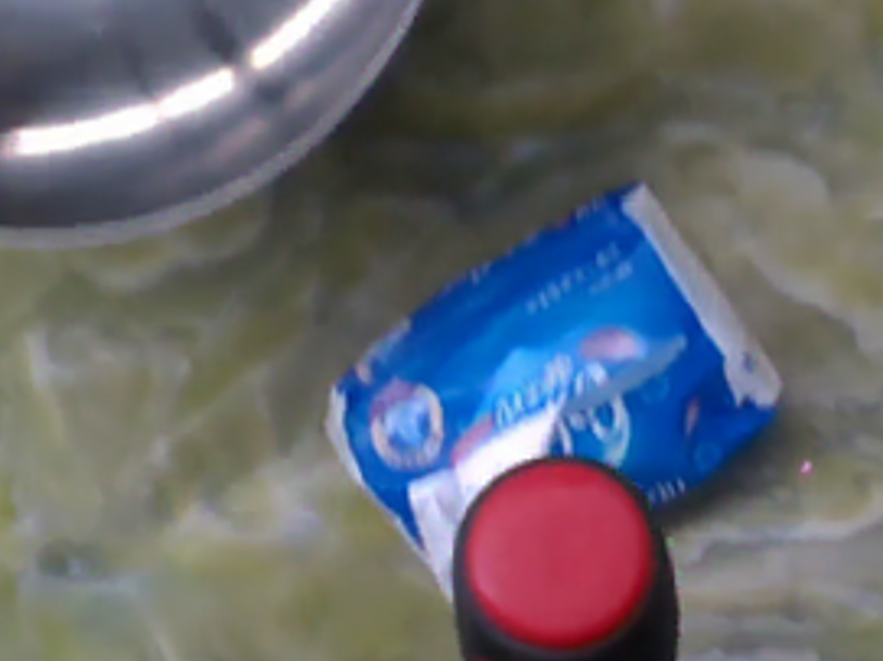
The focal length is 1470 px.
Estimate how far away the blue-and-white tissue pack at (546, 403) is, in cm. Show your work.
Physical span ≈ 14.5 cm
Opposite edges: (386, 511), (717, 290)
Apparent span = √((717 - 386)² + (511 - 290)²) = 398 px
Distance = focal length · physical span / apparent span = 1470 · 14.5 / 398 = 53.6 cm
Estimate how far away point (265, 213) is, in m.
0.556
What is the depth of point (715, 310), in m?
0.512
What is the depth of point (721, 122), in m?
0.522
